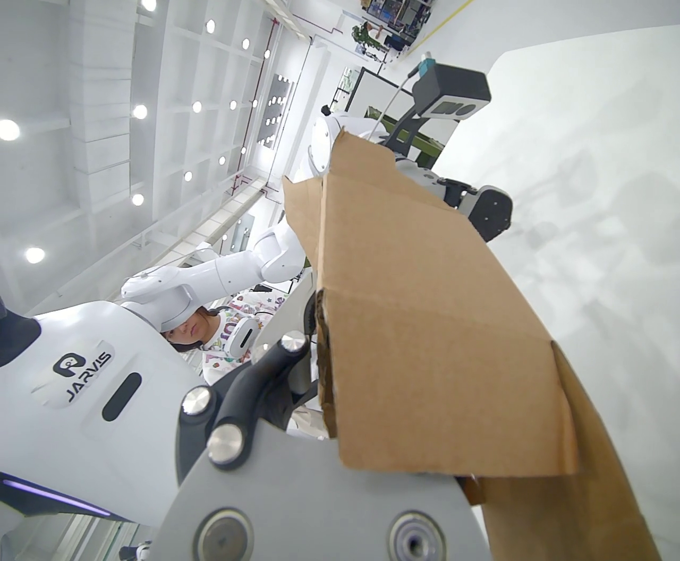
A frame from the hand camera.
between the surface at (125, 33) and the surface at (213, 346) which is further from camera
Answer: The surface at (125, 33) is the more distant one.
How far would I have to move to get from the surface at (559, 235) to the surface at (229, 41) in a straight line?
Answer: That's roughly 19.7ft.
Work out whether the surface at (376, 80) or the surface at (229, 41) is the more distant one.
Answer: I'd go with the surface at (229, 41).
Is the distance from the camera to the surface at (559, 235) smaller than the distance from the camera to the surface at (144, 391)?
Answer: Yes
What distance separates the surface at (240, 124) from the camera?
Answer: I'd estimate 19.0ft.
